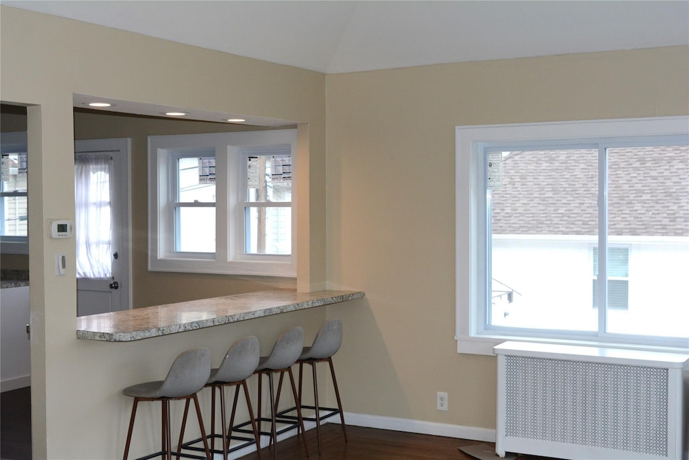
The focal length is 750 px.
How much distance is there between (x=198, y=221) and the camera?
626 cm

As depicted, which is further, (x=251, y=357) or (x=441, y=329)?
(x=441, y=329)

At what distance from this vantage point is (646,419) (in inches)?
171

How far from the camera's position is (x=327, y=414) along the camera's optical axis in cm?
564

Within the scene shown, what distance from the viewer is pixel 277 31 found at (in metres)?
4.81

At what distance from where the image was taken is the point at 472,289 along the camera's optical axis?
17.0 feet

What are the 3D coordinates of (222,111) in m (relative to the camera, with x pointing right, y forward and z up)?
(-0.75, 4.64, 0.73)

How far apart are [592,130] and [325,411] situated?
271cm

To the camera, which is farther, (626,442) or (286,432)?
(286,432)

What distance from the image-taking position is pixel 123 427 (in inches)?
163

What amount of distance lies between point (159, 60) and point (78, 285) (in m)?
3.16

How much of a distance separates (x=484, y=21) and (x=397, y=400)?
268 centimetres

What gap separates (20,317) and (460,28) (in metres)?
4.34

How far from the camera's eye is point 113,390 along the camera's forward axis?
159 inches

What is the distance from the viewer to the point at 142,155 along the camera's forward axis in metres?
6.36

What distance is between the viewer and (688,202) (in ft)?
15.2

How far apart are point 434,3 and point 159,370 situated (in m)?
2.79

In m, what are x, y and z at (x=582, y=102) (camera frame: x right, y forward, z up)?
(1.51, 4.79, 0.81)

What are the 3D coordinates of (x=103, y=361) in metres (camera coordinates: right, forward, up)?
(-1.27, 3.97, -0.69)

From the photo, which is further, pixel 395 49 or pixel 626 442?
pixel 395 49

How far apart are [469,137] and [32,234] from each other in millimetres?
2853
